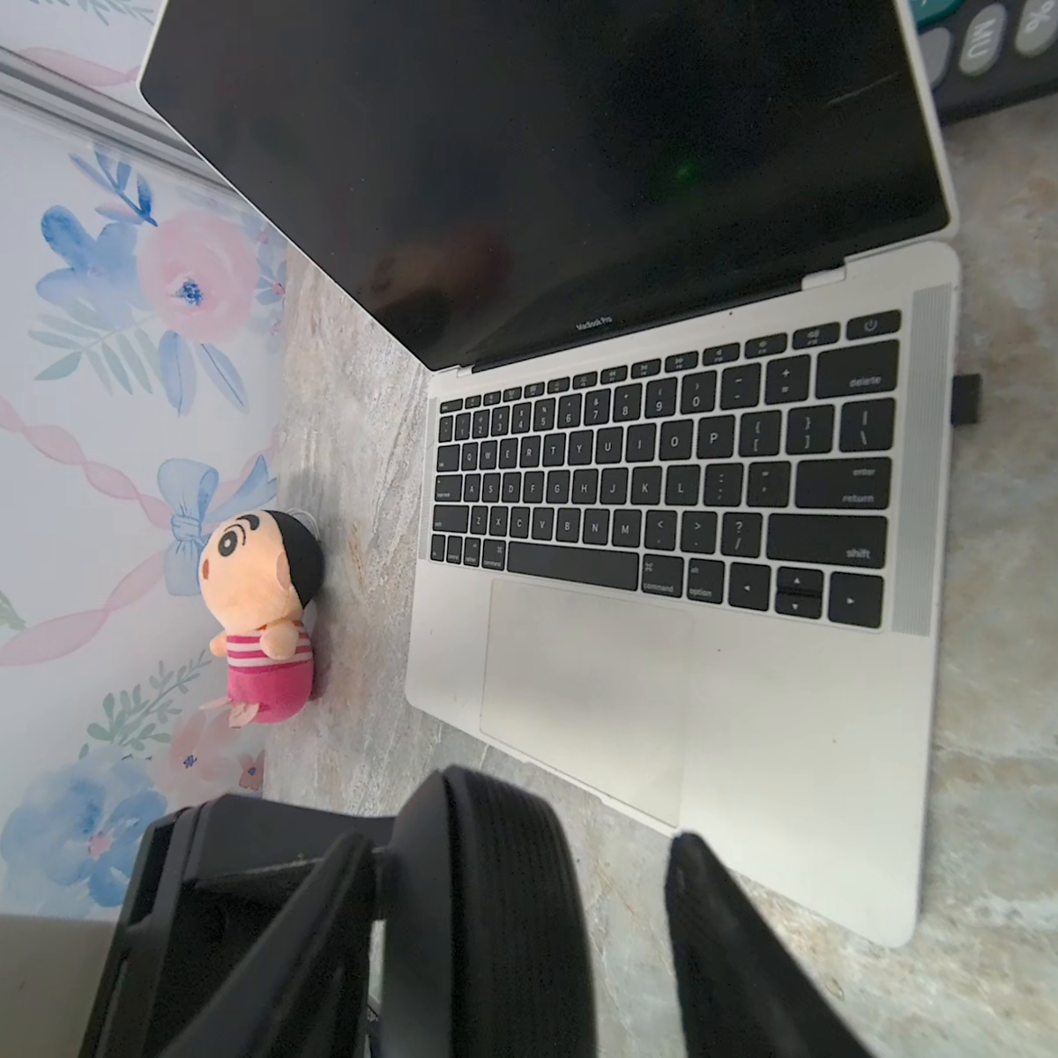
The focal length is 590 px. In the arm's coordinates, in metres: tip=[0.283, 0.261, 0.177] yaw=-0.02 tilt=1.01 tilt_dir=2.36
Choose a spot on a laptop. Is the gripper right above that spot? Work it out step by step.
Laptop: pixel (808, 733)
Going straight down, the gripper lands at: (530, 867)
Offset right in the picture ≈ -0.026 m (measured in the arm's xy plane; from this camera angle, the point appears right of the landing spot)
Offset up in the picture ≈ 0.001 m
Picture right, in the arm's axes = (cos(yaw), sin(yaw)) = (cos(-0.02), sin(-0.02)) = (1.000, -0.020)
Picture up, in the arm's axes = (-sin(yaw), cos(yaw)) = (0.020, 1.000)
Move = offset right × picture right + offset up × picture up = -0.026 × (1.000, -0.020) + 0.001 × (0.020, 1.000) = (-0.026, 0.002) m
Target = tip + move = (0.283, 0.261) + (-0.026, 0.002) = (0.257, 0.263) m
Distance to move = √((-0.026)² + 0.002²) = 0.026 m
Lined up (within 0.02 m)? 0.026 ≥ 0.02, so no
